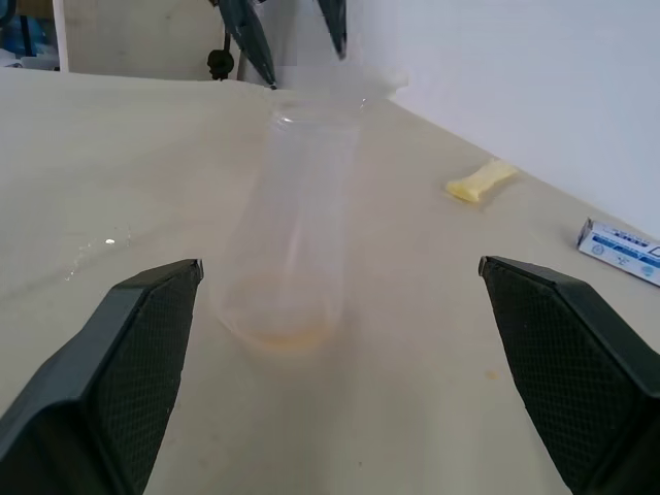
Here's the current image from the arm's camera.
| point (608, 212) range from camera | 0.625 metres |
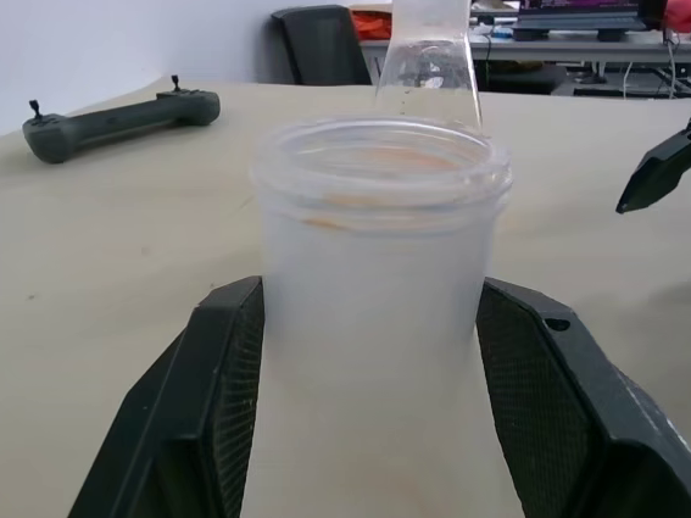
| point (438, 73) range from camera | 0.308 metres |
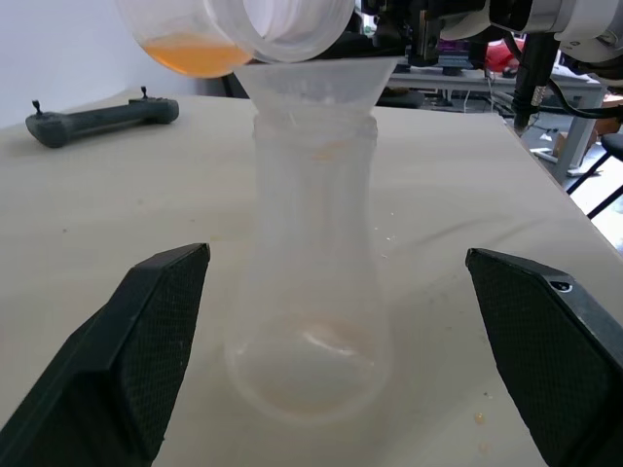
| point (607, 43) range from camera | 0.275 metres |
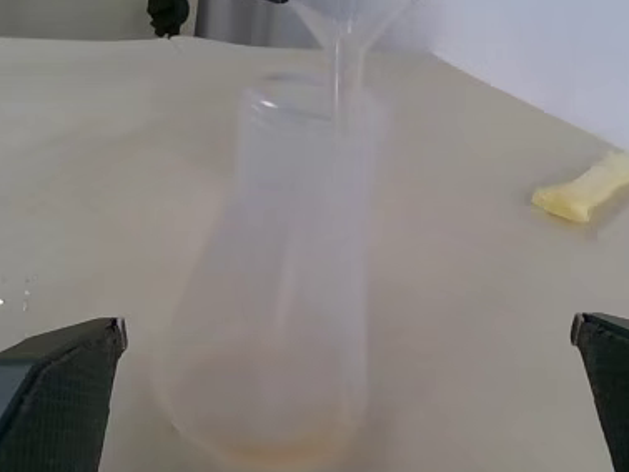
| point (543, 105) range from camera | 0.813 metres |
